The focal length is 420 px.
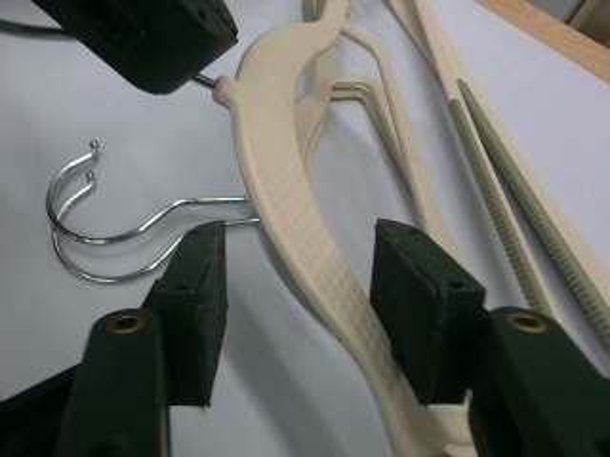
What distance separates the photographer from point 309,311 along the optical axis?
146 mm

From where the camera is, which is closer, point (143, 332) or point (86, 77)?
point (143, 332)

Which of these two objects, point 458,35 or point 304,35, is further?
point 458,35

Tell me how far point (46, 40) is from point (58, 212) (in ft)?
0.38

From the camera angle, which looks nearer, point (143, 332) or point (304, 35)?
point (143, 332)

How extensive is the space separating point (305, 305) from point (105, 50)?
100 mm

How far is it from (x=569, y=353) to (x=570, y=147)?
0.652 ft

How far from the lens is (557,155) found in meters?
0.22

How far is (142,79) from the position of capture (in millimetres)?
89

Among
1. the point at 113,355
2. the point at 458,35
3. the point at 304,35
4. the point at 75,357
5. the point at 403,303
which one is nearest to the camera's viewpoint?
the point at 113,355

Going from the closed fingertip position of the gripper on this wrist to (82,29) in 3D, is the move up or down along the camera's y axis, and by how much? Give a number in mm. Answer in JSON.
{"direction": "up", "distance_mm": 47}

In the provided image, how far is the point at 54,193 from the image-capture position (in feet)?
0.51

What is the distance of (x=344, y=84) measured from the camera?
220 mm

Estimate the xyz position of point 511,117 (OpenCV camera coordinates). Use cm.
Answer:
(11.1, -6.0, 23.4)

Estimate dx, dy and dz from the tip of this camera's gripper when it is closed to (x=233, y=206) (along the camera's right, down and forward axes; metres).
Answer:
(-0.027, -0.015, 0.053)

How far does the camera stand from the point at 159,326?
65 mm

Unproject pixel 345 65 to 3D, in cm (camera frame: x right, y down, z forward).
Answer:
(2.3, -9.2, 23.6)

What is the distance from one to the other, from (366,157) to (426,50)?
0.348ft

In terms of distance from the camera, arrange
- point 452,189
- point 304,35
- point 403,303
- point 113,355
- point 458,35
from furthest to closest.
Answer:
point 458,35
point 452,189
point 304,35
point 403,303
point 113,355

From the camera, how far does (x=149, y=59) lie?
0.281 ft

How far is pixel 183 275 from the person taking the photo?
0.07m

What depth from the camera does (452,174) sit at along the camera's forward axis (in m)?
0.20

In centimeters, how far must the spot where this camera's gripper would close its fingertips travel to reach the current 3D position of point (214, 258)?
3.2

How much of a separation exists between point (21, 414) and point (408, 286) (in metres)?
0.07

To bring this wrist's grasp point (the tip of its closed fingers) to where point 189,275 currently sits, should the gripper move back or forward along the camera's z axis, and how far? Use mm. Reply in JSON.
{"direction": "back", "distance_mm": 37}

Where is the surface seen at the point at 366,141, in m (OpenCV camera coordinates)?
(0.029, -0.042, 0.203)

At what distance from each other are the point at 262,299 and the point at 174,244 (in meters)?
0.04
